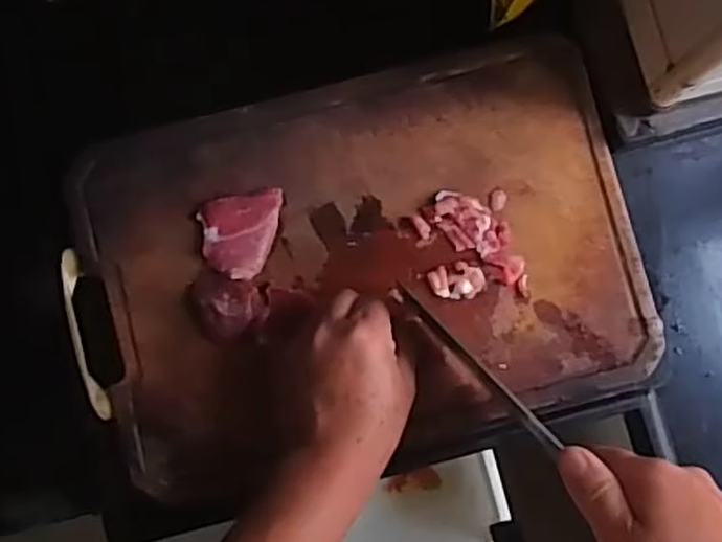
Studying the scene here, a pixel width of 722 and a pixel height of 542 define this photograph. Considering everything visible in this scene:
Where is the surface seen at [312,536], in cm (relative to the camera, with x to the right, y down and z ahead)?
(-2.8, 15.1, 43.8)

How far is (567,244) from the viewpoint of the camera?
567 mm

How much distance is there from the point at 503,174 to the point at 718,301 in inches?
7.62

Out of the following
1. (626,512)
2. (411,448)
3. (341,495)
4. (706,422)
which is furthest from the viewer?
(706,422)

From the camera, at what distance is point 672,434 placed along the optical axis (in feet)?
1.885

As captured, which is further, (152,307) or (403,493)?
(403,493)

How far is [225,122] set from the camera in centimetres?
56.3

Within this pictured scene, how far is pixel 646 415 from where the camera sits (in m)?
0.579

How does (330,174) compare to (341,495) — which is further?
(330,174)

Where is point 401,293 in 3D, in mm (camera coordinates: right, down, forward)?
(29, 16, 557)

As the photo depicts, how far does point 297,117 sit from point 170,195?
0.110 meters

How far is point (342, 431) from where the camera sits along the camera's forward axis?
0.463 m

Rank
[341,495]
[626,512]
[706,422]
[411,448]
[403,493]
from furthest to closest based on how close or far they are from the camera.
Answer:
[403,493] > [706,422] > [411,448] > [341,495] > [626,512]

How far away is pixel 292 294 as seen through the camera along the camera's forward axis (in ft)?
1.834

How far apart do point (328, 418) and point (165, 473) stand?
0.499ft

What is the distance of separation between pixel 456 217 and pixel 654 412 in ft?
0.691

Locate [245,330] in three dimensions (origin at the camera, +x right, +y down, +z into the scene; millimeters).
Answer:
(-82, 42, 543)

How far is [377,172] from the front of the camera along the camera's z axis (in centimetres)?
56.9

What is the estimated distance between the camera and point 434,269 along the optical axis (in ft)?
1.852

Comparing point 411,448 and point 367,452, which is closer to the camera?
point 367,452

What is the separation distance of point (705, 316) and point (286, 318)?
320mm

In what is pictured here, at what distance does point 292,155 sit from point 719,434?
1.256 ft

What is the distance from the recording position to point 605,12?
21.69 inches
